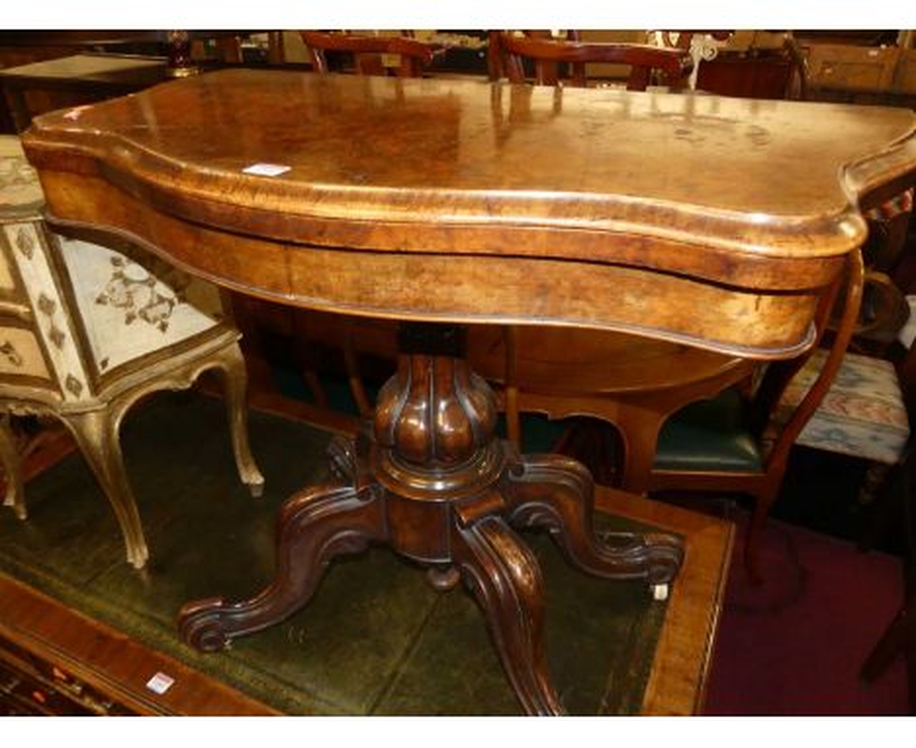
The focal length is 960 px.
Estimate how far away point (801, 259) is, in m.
1.002
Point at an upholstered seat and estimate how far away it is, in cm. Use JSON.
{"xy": [854, 410], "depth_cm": 212.1}
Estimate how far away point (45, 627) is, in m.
1.706
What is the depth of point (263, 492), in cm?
204.5
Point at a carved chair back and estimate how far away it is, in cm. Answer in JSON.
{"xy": [590, 53], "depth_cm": 183.9}
